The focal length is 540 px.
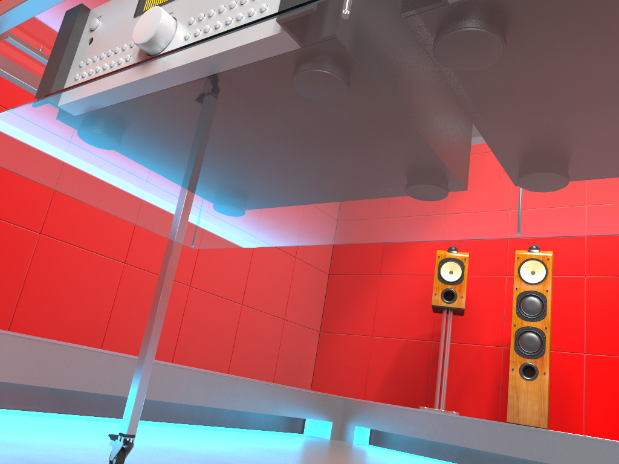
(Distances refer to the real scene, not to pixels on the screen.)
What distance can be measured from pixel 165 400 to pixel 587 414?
99.3 inches

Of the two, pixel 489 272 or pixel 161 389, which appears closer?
pixel 161 389

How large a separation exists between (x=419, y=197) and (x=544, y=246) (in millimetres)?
3346

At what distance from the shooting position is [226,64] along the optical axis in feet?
1.58

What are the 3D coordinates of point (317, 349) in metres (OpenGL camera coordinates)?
(0.06, -0.98, -4.47)

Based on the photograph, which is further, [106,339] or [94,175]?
[106,339]

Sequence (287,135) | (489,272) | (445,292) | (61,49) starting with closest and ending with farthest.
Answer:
(287,135) → (61,49) → (445,292) → (489,272)

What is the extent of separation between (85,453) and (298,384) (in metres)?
3.09

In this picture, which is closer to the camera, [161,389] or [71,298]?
[161,389]

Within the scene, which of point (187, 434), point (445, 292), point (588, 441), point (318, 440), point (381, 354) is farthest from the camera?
point (381, 354)

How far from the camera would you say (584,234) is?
73 cm

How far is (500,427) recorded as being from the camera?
2736 mm

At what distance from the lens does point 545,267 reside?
312 cm

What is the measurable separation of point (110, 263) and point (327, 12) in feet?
9.05

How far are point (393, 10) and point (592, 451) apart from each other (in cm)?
271

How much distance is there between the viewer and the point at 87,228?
2.81 m

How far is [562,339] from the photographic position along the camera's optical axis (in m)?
3.44

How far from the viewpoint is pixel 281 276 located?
4.11 meters

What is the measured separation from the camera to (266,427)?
2.99 m

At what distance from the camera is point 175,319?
10.7 ft

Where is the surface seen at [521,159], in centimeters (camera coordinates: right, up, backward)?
(22, 8, -56)

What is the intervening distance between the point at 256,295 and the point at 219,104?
3.37m

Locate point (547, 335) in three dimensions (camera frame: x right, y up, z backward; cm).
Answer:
(133, -58, -300)
